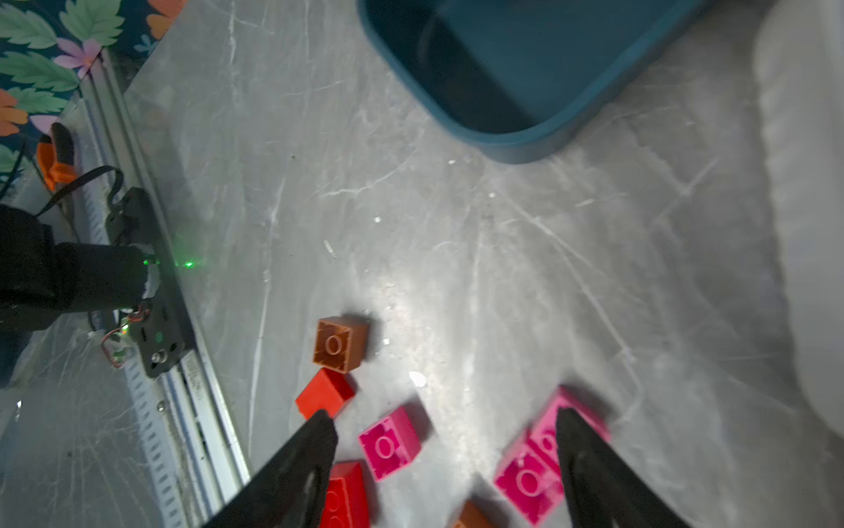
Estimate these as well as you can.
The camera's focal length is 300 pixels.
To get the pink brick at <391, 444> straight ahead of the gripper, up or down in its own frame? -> down
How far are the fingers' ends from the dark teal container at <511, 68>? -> 21.3 cm
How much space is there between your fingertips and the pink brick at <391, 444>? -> 13.1 cm
